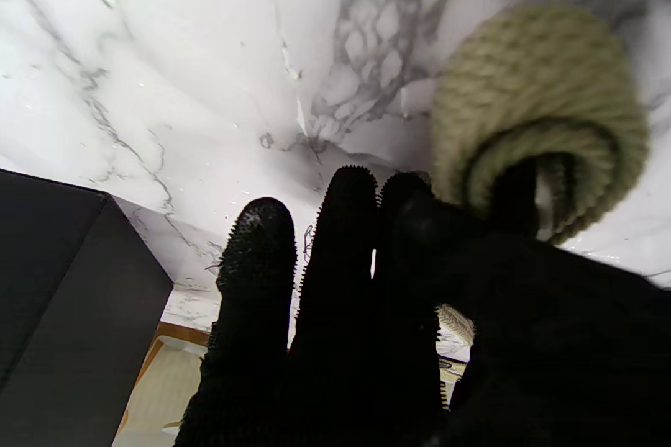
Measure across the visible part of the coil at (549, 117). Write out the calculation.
True size ~ 6.2 cm
Endpoints: (438, 74), (647, 156)
Apparent size = sqrt((647 - 438)**2 + (156 - 74)**2) = 225 px
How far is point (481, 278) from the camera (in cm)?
6.4
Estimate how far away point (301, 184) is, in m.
0.137
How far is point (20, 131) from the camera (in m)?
0.123
